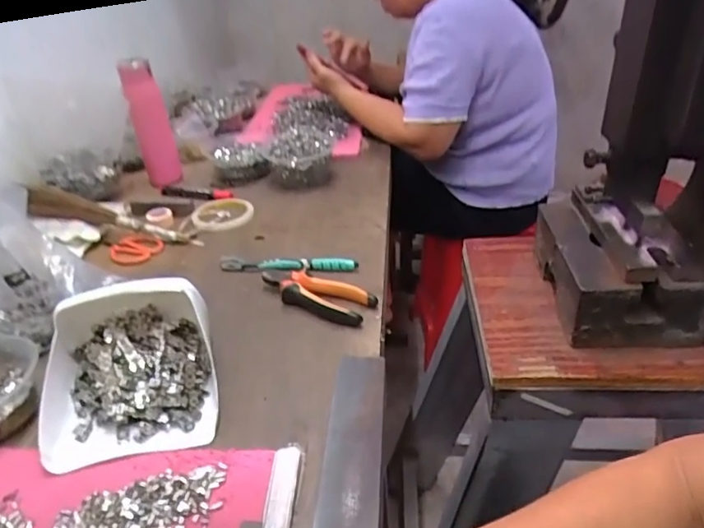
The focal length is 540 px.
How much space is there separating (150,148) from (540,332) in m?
0.738

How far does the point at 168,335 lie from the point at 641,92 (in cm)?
52.1

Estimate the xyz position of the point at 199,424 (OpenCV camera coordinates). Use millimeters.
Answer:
(-140, 148, 494)

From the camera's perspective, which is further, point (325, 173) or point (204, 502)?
point (325, 173)

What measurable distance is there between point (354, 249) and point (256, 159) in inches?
12.09

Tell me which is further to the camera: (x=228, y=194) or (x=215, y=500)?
(x=228, y=194)

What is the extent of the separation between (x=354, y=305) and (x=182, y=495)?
0.947 feet

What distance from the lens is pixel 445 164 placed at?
118.8 cm

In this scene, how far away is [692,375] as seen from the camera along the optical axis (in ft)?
1.835

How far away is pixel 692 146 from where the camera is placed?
517 mm

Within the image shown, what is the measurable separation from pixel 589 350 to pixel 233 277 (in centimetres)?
44.4

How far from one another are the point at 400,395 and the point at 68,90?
1076mm

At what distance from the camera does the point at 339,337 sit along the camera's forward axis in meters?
0.593

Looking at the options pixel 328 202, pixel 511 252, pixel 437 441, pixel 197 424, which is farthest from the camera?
pixel 437 441

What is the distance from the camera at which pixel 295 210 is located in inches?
35.00

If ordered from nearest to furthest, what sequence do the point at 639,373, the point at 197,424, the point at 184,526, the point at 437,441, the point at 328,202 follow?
the point at 184,526, the point at 197,424, the point at 639,373, the point at 328,202, the point at 437,441

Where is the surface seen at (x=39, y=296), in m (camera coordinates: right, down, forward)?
(-0.328, 0.034, 0.563)

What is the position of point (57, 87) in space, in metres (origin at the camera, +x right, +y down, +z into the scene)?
(-0.470, -0.282, 0.859)

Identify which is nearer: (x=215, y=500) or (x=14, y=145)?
(x=215, y=500)

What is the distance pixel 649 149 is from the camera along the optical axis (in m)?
0.528

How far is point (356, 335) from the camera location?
595 millimetres

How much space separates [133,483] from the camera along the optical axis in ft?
1.419

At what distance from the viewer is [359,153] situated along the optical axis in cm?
107.3
